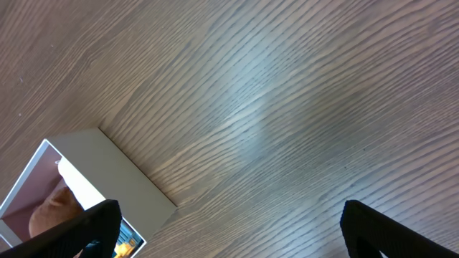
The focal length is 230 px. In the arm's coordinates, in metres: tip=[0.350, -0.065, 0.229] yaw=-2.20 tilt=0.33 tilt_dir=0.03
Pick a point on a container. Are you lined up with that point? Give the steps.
Container: at (107, 168)
Where the gripper would land: (263, 125)
Error right in the image: about -0.217 m
Error up in the image: about -0.065 m
Image right, in the arm's axes = (cos(yaw), sin(yaw)) = (cos(-2.20), sin(-2.20)) = (-0.589, -0.808)
Image up, in the arm's axes = (-sin(yaw), cos(yaw)) = (0.808, -0.589)
Move = error right * image right + error up * image up = -0.217 * (-0.589, -0.808) + (-0.065) * (0.808, -0.589) = (0.075, 0.214) m
New position = tip + move = (0.350, -0.065) + (0.075, 0.214) = (0.425, 0.149) m
Distance to move = sqrt(0.075^2 + 0.214^2) = 0.227 m
Lined up (within 0.02 m)? 0.227 >= 0.02, so no
